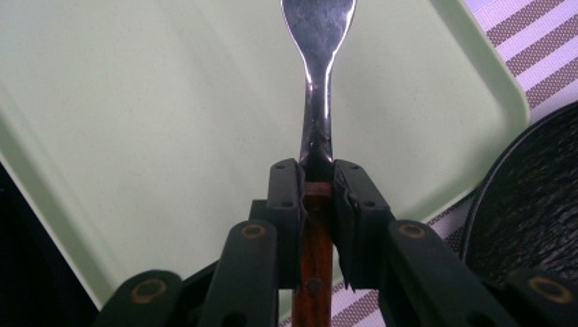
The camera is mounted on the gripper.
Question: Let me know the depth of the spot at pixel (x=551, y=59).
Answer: About 7.5 inches.

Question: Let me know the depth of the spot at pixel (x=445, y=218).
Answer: About 7.2 inches.

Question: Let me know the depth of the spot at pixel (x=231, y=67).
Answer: About 7.1 inches.

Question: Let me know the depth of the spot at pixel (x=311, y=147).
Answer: About 3.8 inches.

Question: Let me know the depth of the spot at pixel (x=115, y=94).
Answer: About 7.0 inches.

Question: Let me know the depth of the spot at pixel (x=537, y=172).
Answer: About 6.7 inches.

